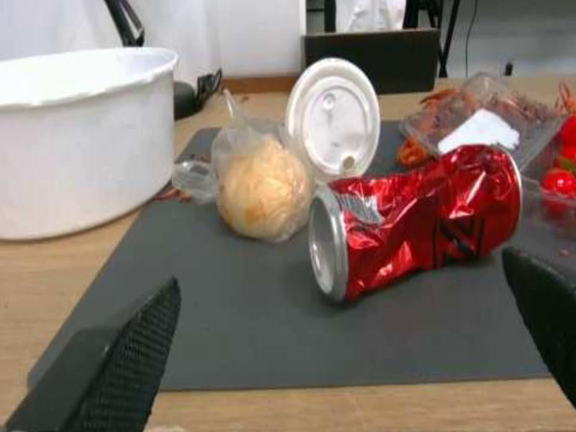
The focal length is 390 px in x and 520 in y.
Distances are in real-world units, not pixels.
<question>Work out how far pixel (57,408) is from pixel (131,34).</question>
<answer>0.618 meters</answer>
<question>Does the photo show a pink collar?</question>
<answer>no</answer>
<question>At which pixel can you see the bagged bun, and how far away, in meters?</question>
<answer>(265,187), 0.303 meters</answer>
<question>Tell me the distance from the camera to pixel (235,176).</question>
<answer>I'd estimate 0.311 meters.</answer>
<question>How much further from the lens than the crushed red can near (418,218) is pixel (86,112)?</question>
<answer>Looks like 0.060 meters.</answer>
